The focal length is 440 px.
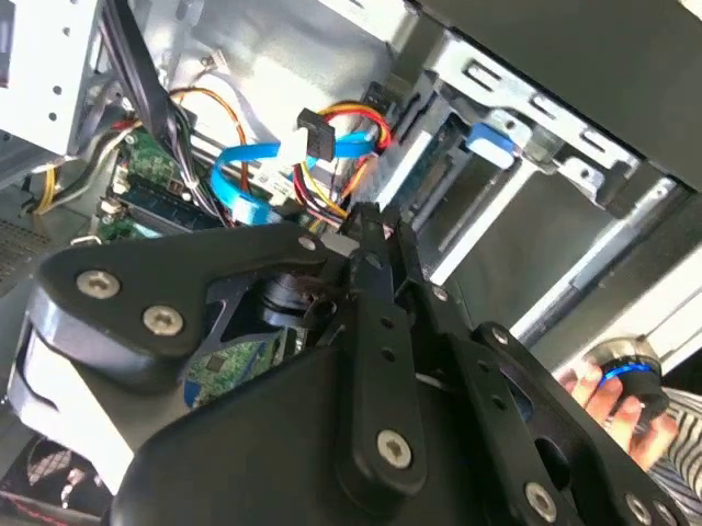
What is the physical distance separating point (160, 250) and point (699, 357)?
755mm

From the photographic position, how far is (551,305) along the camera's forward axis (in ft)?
0.594

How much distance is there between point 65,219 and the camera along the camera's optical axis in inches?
13.11

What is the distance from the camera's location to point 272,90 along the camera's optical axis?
29.7cm

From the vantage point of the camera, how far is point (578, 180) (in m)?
0.163

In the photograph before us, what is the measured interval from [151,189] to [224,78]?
9.5 centimetres

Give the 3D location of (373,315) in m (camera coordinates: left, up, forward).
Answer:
(-0.005, -0.011, 0.091)

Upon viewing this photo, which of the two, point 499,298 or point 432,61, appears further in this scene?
point 499,298

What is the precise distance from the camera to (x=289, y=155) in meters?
0.175

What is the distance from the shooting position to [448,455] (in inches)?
2.96

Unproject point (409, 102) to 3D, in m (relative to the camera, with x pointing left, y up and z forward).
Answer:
(-0.031, 0.081, 0.222)

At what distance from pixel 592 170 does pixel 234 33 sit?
0.762ft

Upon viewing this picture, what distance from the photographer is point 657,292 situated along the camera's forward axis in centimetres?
38.2

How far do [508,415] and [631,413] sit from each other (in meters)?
0.375

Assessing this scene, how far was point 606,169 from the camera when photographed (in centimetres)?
15.8

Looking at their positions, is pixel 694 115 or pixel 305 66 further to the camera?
pixel 305 66
